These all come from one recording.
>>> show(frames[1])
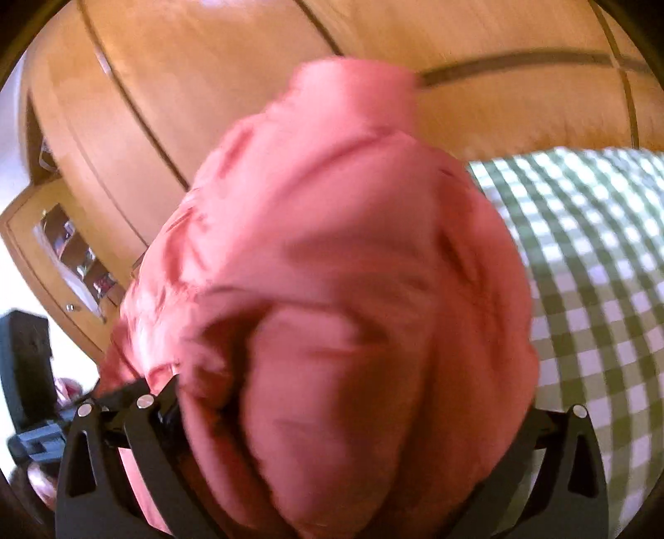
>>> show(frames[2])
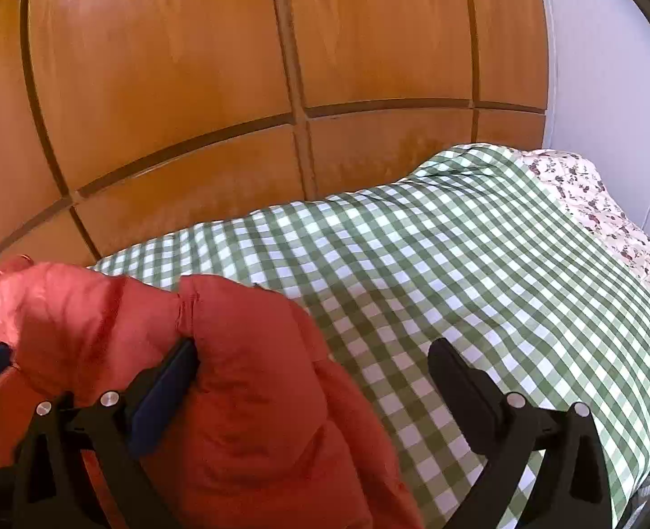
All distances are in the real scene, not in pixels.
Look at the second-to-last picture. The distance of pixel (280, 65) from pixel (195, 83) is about 15.9 cm.
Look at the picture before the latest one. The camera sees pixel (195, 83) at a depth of 28.1 cm.
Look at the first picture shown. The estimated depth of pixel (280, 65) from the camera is 24.9 cm.
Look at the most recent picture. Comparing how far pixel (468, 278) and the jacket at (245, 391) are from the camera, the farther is pixel (468, 278).
